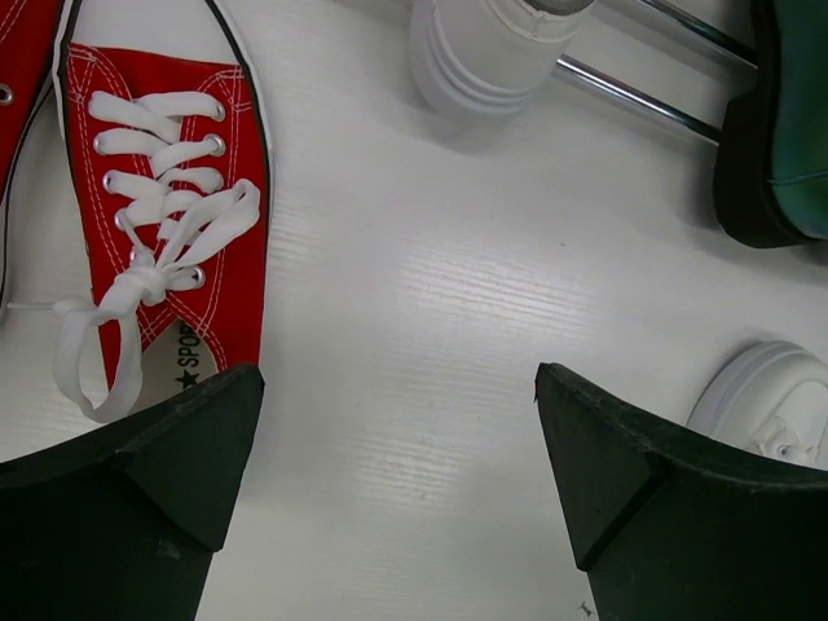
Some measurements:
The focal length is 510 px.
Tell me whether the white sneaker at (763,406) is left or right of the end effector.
right
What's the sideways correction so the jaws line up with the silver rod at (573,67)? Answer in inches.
3.9in right
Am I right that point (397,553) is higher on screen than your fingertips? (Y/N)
N
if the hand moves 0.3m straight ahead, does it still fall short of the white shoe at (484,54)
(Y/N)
N
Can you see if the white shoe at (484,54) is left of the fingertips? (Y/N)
N
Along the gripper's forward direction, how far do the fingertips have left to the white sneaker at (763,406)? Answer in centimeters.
approx. 7.4cm
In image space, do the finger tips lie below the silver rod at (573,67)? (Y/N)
Y
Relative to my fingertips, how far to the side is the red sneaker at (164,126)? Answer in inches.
3.9in left
